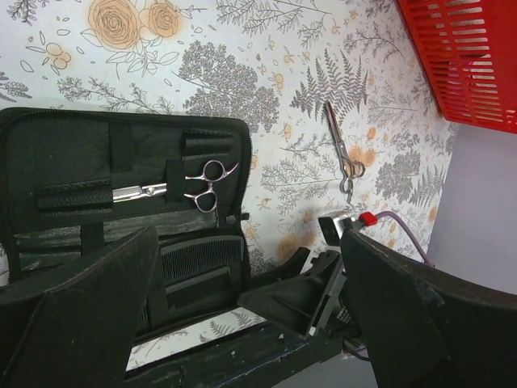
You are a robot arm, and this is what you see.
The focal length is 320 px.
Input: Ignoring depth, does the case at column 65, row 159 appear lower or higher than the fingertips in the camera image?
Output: higher
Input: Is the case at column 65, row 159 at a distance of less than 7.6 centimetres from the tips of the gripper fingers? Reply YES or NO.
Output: NO
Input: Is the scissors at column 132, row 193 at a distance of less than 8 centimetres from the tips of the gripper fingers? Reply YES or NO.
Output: NO
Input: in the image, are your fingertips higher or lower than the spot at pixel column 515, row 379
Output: higher
